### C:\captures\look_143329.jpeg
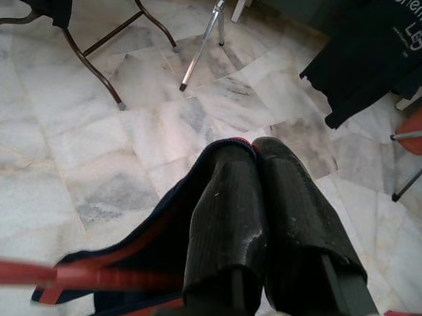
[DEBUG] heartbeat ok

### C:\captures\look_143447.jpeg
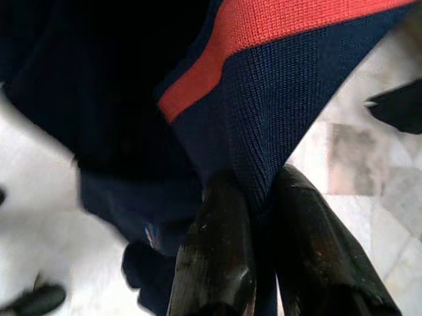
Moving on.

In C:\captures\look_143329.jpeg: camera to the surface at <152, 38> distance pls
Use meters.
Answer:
roughly 1.261 metres
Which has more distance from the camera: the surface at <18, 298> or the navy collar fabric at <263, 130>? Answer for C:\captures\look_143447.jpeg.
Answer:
the surface at <18, 298>
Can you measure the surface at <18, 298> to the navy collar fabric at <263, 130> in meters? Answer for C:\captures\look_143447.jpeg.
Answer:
roughly 0.765 metres
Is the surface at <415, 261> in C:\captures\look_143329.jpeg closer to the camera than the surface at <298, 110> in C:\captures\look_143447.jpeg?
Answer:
no
